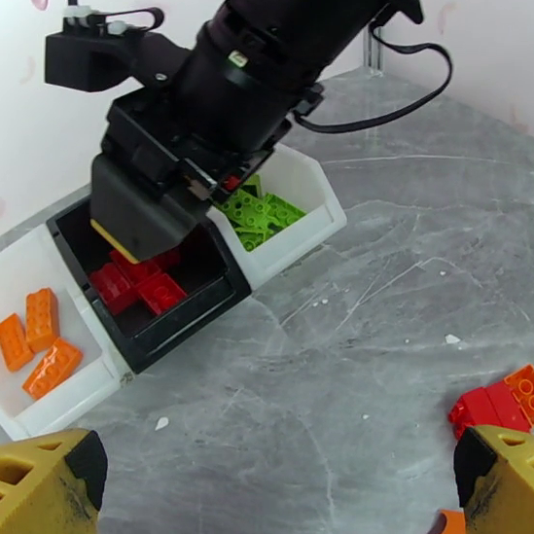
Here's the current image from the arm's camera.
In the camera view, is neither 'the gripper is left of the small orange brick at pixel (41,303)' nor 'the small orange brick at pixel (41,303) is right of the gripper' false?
no
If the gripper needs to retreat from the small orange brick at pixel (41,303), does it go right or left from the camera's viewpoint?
right
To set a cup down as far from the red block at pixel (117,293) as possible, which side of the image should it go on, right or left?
right
